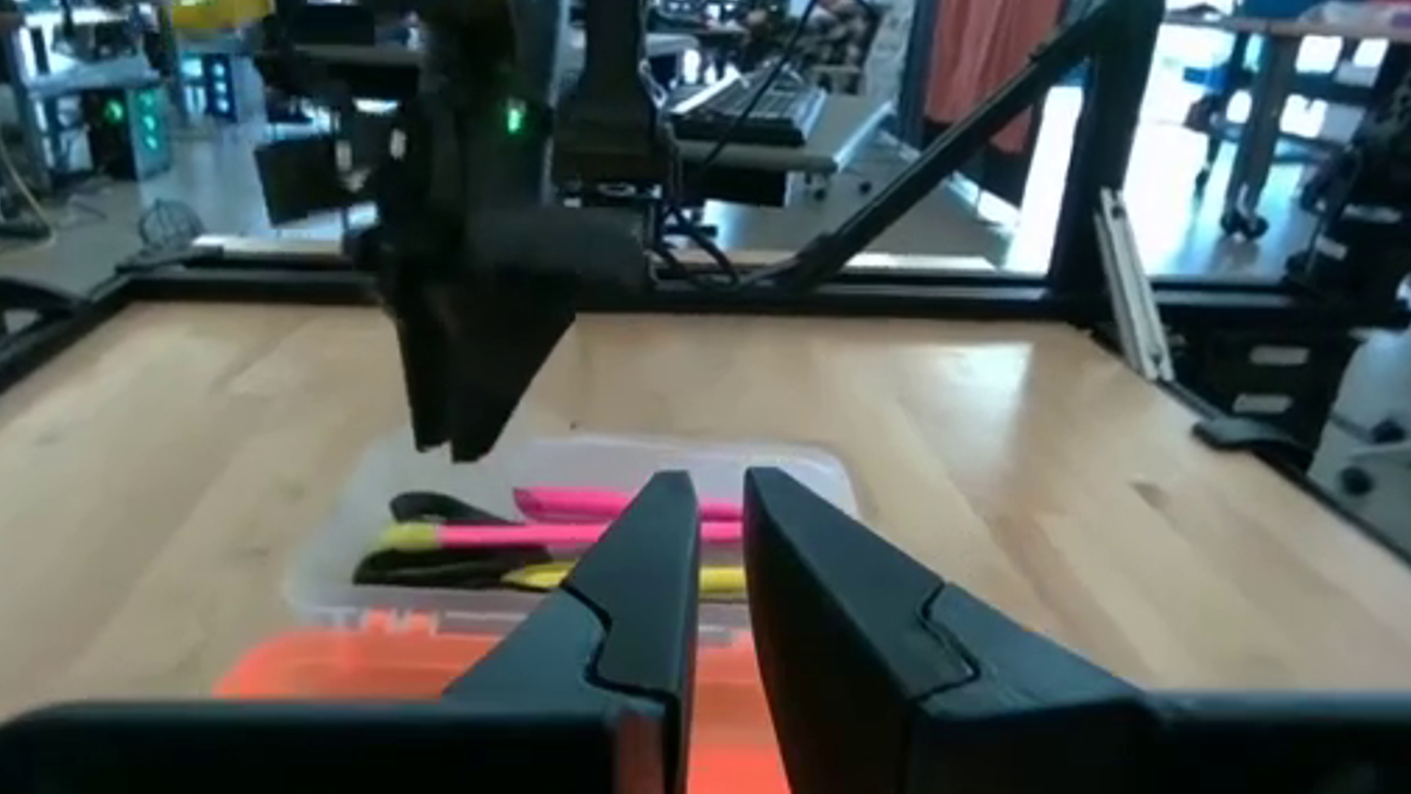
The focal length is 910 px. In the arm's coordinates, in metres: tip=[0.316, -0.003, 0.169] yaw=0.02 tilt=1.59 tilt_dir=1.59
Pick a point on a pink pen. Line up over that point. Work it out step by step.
Pink pen: pixel (549, 501)
Spot straight below the gripper: below the picture
Offset right in the picture ≈ -0.043 m
Offset up in the picture ≈ 0.273 m
Picture right, in the arm's axes = (cos(yaw), sin(yaw)) = (cos(0.02), sin(0.02)) = (1.000, 0.020)
Picture up, in the arm's axes = (-sin(yaw), cos(yaw)) = (-0.020, 1.000)
Move = offset right × picture right + offset up × picture up = -0.043 × (1.000, 0.020) + 0.273 × (-0.020, 1.000) = (-0.048, 0.272) m
Goal = tip + move = (0.316, -0.003) + (-0.048, 0.272) = (0.268, 0.269) m
Distance to move = √((-0.048)² + 0.272²) = 0.276 m
Already lined up (within 0.02 m)? 0.276 ≥ 0.02, so no
